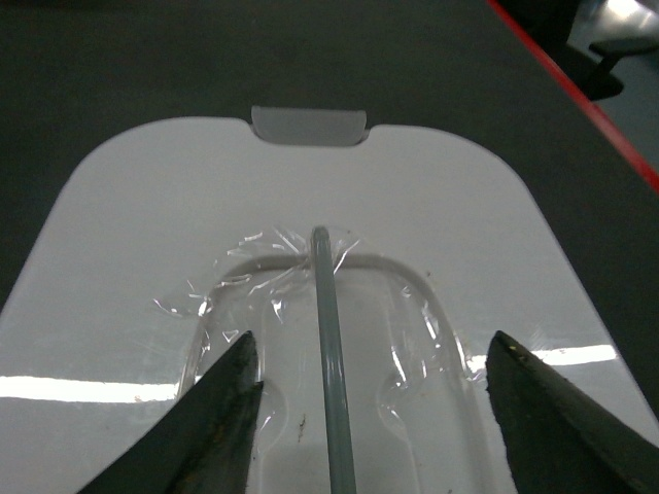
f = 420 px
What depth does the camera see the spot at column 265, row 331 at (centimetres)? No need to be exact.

16

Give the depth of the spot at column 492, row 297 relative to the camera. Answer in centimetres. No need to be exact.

17

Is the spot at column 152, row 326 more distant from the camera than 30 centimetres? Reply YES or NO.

NO

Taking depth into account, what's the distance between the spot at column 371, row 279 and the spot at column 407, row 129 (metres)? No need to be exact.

0.11

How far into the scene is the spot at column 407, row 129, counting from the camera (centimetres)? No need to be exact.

24

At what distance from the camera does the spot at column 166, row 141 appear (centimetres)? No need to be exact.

21

